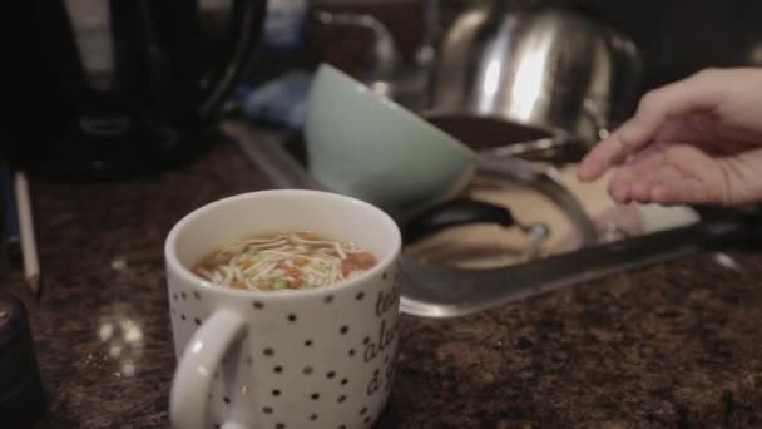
how much farther is the teal ceramic bowl at x=379, y=147 compared to the surface at x=115, y=334
Give it in metres. Round it.
0.11 m, approximately.
how much farther is the surface at x=681, y=251 compared to the surface at x=474, y=354
Give it in metres. Round it.
0.13 m, approximately.
Tell me the distance from the camera to the surface at x=499, y=331. Give it in metres. Round it.
0.71 m.
Find the real distance, not the image one, between the teal ceramic bowl at x=379, y=147 and the surface at x=474, y=354. Give it in metres. Round it.
Just about 0.20 m.
